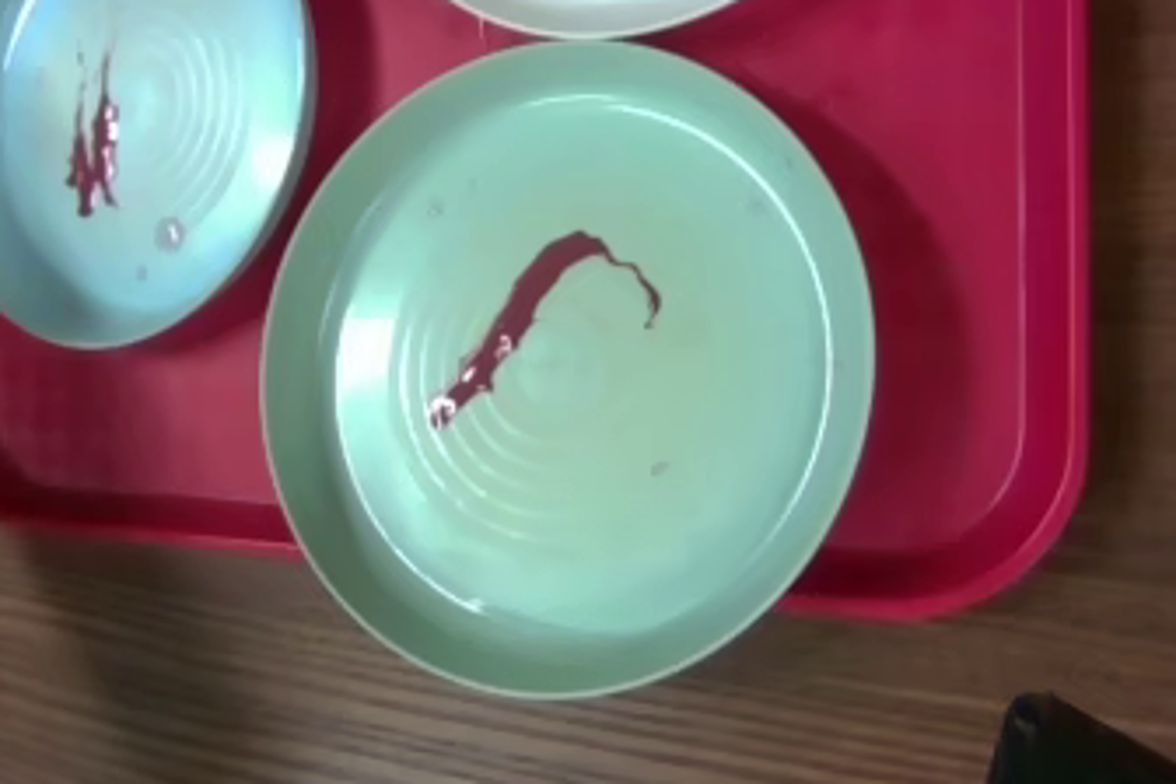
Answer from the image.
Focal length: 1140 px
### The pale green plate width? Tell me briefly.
Close to 18.3cm.

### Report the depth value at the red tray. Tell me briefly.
It's roughly 30.1cm from the lens.

